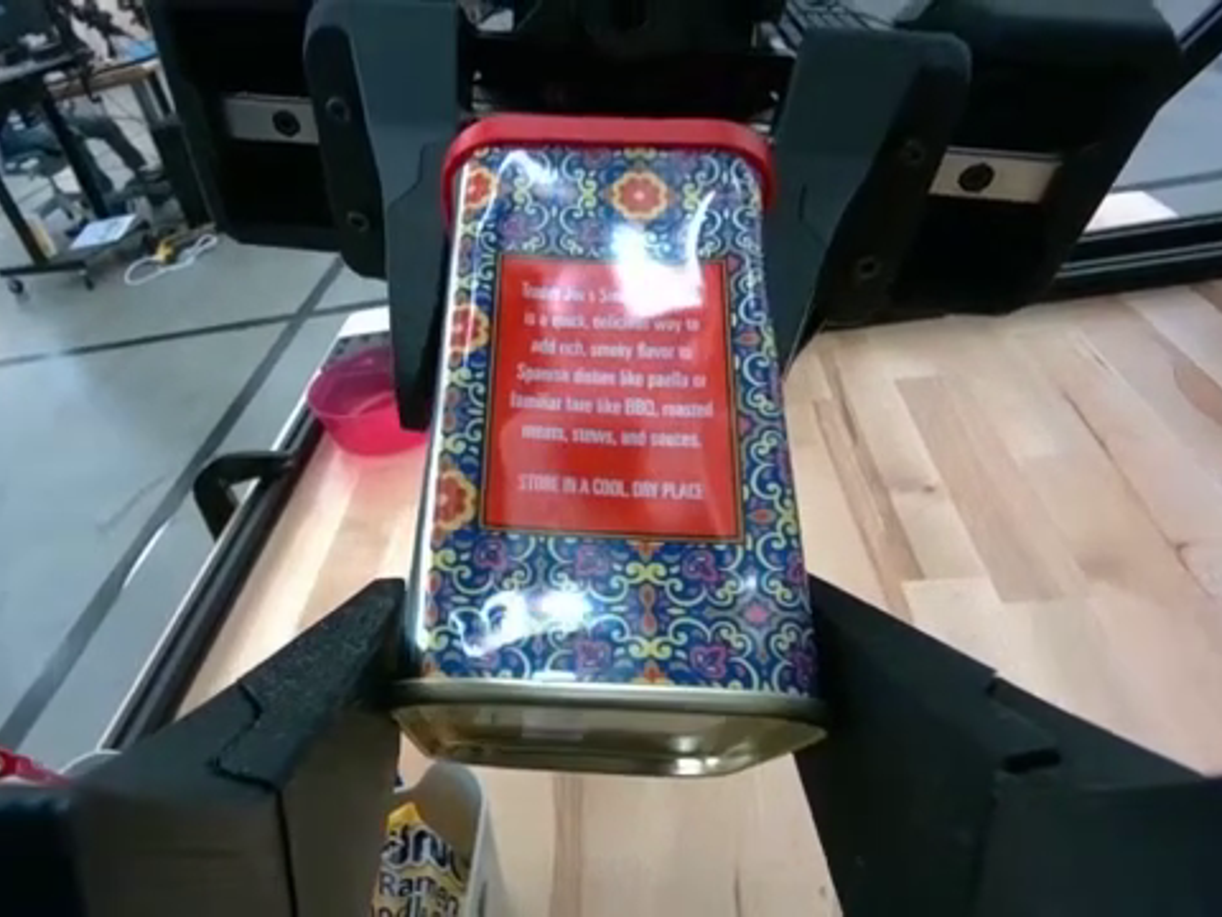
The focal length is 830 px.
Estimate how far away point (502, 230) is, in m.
0.110
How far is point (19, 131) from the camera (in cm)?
382.0
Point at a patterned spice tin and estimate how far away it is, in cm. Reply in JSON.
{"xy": [612, 622], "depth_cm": 8.5}
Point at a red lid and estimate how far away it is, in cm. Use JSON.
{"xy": [505, 128], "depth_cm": 11.8}
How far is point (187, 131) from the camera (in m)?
0.178
